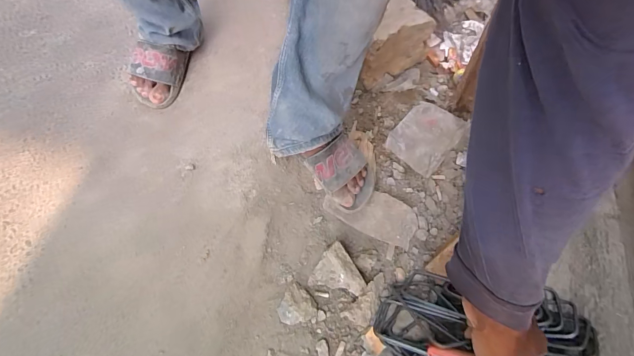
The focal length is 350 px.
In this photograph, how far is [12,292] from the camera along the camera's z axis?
558 millimetres

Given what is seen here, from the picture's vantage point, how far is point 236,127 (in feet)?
2.466

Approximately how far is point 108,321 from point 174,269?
0.118 meters

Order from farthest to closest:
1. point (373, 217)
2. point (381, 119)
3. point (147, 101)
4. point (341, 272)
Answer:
point (381, 119), point (147, 101), point (373, 217), point (341, 272)

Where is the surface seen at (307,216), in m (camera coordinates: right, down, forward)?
(-0.018, 0.075, 0.684)

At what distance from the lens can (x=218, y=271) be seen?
59.7 cm

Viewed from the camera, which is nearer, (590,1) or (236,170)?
(590,1)

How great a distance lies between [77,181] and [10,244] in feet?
0.467

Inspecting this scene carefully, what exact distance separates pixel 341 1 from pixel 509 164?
12.66 inches

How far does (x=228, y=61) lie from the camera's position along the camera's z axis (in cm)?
84.2

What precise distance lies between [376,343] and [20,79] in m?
0.936

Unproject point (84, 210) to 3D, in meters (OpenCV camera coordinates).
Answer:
(-0.418, 0.058, 0.630)

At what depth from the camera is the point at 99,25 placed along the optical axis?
0.866 meters

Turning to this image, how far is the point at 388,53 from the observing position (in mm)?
838

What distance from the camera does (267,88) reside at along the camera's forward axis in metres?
0.824

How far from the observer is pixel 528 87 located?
0.185m

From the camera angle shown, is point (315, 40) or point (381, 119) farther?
point (381, 119)

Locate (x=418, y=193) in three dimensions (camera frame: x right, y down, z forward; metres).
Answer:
(0.209, 0.033, 0.723)

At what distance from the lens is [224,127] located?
746 millimetres

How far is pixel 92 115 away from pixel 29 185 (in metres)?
0.181

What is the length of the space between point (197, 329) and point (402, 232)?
0.396 meters

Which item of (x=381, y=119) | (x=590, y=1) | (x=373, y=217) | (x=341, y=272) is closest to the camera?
(x=590, y=1)
